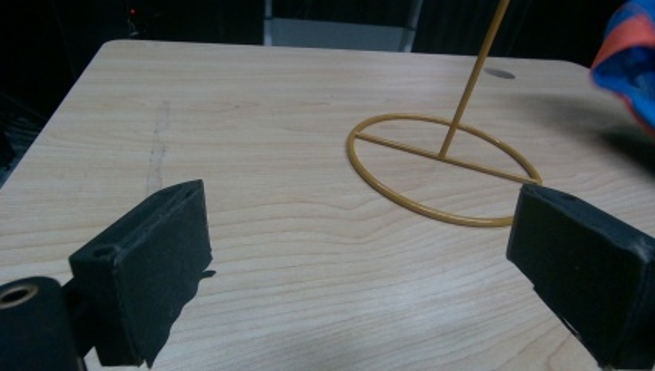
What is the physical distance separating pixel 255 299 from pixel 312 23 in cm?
172.3

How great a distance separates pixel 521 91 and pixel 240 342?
489 mm

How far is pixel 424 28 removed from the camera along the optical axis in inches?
86.46

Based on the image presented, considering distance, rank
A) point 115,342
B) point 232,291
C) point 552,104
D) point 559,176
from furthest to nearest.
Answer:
point 552,104
point 559,176
point 232,291
point 115,342

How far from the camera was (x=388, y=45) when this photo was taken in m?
1.818

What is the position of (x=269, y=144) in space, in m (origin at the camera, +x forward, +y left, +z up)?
(0.271, 0.047, 0.033)

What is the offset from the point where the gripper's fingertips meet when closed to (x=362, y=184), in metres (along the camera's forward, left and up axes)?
(0.129, -0.015, 0.008)

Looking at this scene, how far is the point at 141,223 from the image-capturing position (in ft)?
0.227

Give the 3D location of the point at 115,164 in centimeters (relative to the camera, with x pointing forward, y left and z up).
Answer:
(22.6, 14.4, 1.4)

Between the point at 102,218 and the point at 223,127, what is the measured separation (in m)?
0.124

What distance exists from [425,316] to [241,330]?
3.40 inches

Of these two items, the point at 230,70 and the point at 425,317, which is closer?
the point at 425,317

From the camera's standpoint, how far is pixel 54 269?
0.515 feet

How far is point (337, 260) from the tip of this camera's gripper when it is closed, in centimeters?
7.7

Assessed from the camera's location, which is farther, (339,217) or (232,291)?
(339,217)

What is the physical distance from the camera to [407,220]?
8.53 inches

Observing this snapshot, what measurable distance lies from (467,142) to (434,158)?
5.5 cm

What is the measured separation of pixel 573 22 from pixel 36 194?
1659mm

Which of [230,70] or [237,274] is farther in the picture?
[230,70]

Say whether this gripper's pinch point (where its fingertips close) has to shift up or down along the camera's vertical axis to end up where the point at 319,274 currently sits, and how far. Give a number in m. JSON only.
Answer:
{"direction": "down", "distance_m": 0.038}

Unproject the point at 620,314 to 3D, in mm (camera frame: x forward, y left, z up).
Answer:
(62, -55, -24)

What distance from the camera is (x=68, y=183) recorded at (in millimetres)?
206

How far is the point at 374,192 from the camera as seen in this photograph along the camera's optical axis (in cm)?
23.6

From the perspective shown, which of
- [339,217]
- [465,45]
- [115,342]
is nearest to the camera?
[115,342]

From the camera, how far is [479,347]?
15.3 cm

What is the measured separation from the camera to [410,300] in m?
0.168

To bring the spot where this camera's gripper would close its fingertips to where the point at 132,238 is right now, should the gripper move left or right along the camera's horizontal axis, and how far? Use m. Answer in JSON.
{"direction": "left", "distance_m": 0.046}
